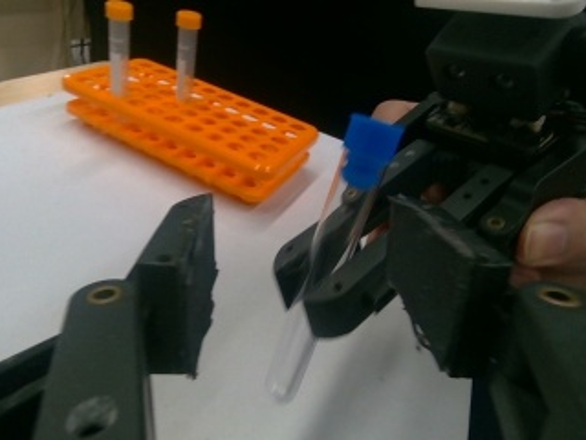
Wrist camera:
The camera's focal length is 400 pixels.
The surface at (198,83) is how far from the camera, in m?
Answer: ~0.446m
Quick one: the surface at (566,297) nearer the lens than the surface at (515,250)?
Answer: yes
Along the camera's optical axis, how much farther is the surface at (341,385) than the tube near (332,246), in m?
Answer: ~0.106m
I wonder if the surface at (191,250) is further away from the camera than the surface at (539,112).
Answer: no
